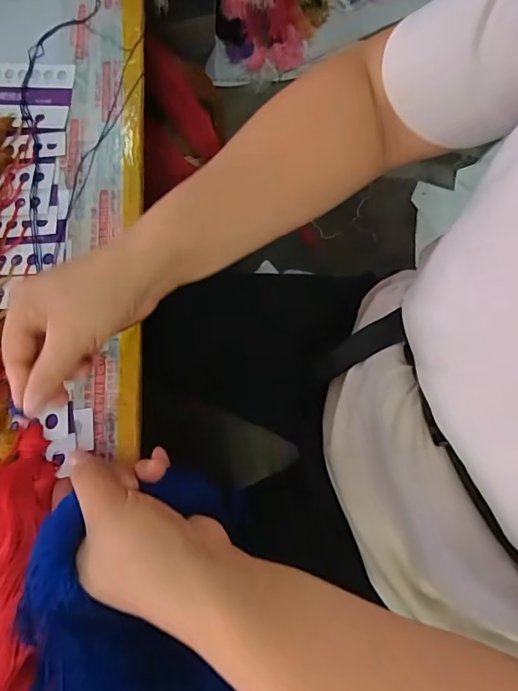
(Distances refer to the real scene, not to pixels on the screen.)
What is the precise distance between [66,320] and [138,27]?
0.38m

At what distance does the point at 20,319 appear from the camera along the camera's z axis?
0.27 metres

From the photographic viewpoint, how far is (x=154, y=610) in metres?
0.25

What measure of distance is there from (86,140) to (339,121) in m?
0.25

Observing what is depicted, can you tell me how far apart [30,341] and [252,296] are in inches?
11.59

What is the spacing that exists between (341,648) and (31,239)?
1.178 ft

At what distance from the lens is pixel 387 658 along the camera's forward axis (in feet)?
0.89

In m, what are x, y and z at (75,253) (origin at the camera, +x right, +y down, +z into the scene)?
(-0.162, -0.082, 0.373)

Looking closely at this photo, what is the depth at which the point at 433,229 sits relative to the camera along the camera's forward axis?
1.09m

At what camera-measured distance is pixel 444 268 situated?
0.30 m

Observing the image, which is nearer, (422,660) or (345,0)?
(422,660)

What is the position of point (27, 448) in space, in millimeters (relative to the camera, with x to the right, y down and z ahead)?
(-168, 71, 322)

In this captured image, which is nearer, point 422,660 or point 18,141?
point 422,660

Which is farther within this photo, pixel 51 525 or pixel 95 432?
pixel 95 432

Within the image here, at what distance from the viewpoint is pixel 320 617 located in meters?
0.28

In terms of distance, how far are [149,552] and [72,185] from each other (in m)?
0.31

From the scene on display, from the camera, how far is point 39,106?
40.2cm

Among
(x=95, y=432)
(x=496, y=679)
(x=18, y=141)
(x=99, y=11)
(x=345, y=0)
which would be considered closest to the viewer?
(x=496, y=679)

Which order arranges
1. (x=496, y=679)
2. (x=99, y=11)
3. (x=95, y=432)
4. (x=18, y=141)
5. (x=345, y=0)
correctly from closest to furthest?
(x=496, y=679), (x=95, y=432), (x=18, y=141), (x=99, y=11), (x=345, y=0)

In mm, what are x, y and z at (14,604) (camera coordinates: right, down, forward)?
(-151, 153, 285)

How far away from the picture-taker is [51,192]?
1.254 ft

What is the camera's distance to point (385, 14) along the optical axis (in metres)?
1.24

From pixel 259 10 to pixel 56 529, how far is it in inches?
51.19
